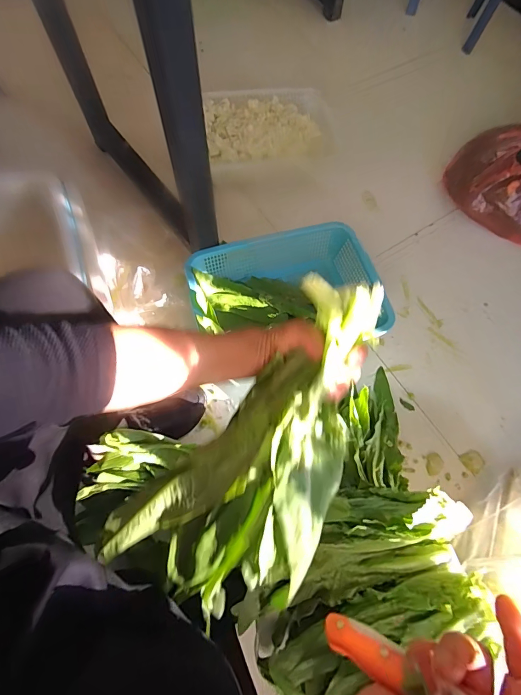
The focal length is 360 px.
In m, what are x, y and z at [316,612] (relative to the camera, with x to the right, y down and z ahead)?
(0.090, 0.412, 0.591)

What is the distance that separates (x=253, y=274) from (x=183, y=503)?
601mm

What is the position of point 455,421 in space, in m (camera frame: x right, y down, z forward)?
(0.442, 0.164, 0.807)

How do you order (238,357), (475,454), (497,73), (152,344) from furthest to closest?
1. (497,73)
2. (475,454)
3. (238,357)
4. (152,344)

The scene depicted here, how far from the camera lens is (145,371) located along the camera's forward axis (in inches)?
14.48

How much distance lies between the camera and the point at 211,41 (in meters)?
1.192

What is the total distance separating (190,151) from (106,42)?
883 mm

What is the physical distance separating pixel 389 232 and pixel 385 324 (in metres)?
0.370

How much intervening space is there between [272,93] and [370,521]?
43.31 inches

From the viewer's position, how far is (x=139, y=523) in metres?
0.412

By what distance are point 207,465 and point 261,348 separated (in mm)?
137

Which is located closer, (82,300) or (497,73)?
(82,300)

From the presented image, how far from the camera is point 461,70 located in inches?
49.56

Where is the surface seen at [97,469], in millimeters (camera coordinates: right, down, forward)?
(-274, 203, 637)

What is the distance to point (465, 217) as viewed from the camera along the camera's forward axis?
3.286ft

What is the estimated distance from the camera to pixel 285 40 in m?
1.234

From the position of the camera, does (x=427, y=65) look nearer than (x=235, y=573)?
No

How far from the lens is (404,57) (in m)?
1.277

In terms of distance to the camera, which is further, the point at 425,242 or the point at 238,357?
the point at 425,242

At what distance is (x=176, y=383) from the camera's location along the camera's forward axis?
376 mm

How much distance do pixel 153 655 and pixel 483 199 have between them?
111.9 cm

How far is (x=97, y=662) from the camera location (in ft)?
1.139

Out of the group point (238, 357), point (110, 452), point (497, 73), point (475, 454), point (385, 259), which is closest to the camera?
point (238, 357)
